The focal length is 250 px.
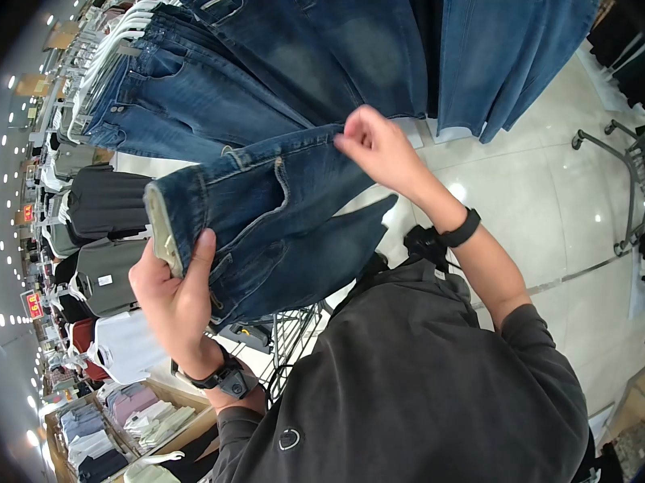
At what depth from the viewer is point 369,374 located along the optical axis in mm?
233

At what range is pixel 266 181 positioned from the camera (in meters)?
0.23

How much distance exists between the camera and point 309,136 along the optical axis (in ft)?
0.80

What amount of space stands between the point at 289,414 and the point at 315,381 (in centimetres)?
6.6

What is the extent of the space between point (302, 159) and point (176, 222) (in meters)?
0.15

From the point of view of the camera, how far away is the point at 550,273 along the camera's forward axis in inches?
43.49

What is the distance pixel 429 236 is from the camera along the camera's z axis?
0.31 m

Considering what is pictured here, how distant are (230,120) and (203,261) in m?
0.66

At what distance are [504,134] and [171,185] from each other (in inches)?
67.49

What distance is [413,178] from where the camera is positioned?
265 mm

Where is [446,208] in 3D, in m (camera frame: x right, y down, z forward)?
(0.148, -0.041, 0.267)

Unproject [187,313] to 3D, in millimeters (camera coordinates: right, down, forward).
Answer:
(-106, 55, 166)

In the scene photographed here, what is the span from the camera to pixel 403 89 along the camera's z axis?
25.36 inches

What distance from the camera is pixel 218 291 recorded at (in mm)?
225

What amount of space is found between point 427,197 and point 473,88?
0.68m

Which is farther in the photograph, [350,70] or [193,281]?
[350,70]

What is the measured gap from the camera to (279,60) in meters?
0.51

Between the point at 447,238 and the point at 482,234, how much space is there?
0.05 metres

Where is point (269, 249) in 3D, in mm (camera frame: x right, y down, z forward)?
(-67, 10, 308)
